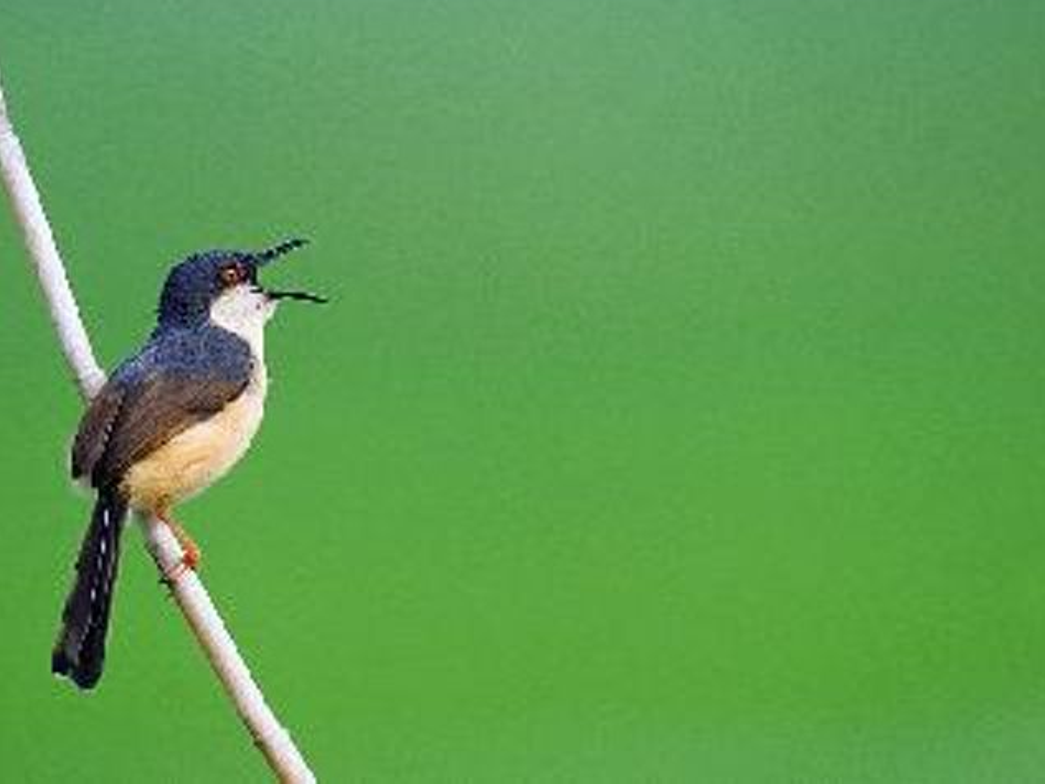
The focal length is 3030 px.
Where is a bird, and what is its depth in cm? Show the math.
Location: (169, 426)
Edges: (56, 674), (251, 251)
Apparent span = √((251 - 56)² + (674 - 251)²) = 466 px
Physical span ≈ 11.7 cm
Distance from the camera = focal length · physical span / apparent span = 3030 · 11.7 / 466 = 76.1 cm
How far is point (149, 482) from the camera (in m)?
0.756
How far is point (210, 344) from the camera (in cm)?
78.3
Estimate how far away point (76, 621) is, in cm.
71.9
